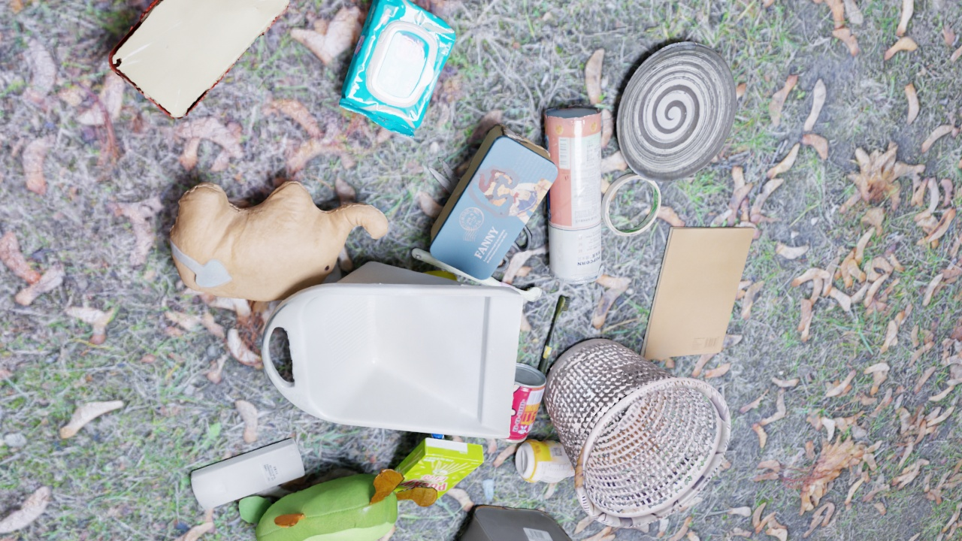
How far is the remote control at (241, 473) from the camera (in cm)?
89.0
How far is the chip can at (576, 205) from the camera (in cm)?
86.2
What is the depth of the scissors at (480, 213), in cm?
86.3
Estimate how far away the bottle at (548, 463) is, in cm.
103.3
